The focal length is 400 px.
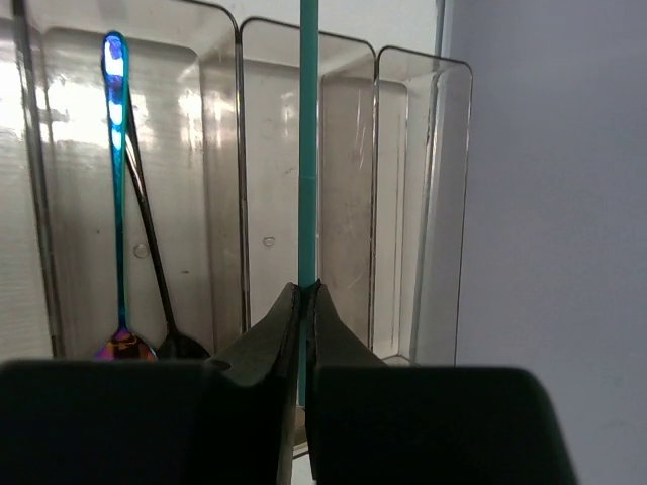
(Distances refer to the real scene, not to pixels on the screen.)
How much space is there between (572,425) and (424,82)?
28.4 centimetres

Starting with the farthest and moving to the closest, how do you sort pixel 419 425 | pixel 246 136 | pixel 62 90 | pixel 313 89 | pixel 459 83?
pixel 459 83
pixel 246 136
pixel 62 90
pixel 313 89
pixel 419 425

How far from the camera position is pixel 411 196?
12.66 inches

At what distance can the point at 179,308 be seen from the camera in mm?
237

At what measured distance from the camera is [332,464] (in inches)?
1.15

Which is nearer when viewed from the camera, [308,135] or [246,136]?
[308,135]

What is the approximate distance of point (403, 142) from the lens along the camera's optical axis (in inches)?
12.11

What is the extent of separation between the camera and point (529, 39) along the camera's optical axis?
308 millimetres

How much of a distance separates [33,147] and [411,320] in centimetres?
28.8

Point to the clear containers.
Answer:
(350, 202)

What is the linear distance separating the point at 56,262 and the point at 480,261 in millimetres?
317

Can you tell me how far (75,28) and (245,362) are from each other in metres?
0.200

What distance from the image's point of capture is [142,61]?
0.206 m

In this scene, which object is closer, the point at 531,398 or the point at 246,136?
the point at 531,398

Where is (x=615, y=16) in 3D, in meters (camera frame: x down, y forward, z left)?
(-0.154, 0.260, -0.193)

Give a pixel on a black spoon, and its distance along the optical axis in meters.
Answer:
(156,263), 0.224 meters

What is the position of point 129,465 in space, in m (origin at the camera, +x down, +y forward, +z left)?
(0.016, 0.029, 0.014)

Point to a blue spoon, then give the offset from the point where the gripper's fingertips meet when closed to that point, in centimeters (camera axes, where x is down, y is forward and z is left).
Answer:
(117,152), offset (-6.7, 5.6, 10.2)

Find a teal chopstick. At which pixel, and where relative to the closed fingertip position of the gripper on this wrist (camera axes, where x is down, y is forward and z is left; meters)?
(308,140), offset (-0.049, -0.029, -0.002)

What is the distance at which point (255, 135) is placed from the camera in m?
0.246

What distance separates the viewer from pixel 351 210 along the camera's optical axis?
0.836ft
